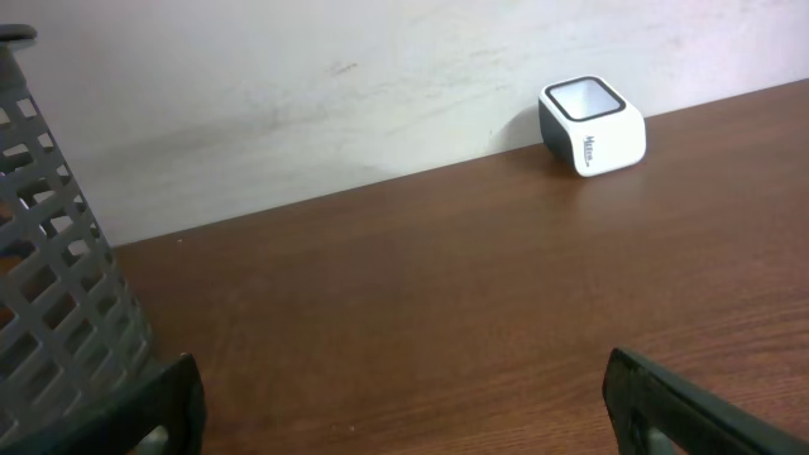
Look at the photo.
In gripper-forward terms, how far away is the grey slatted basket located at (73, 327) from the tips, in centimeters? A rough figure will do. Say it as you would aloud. fourteen centimetres
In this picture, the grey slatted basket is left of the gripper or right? left
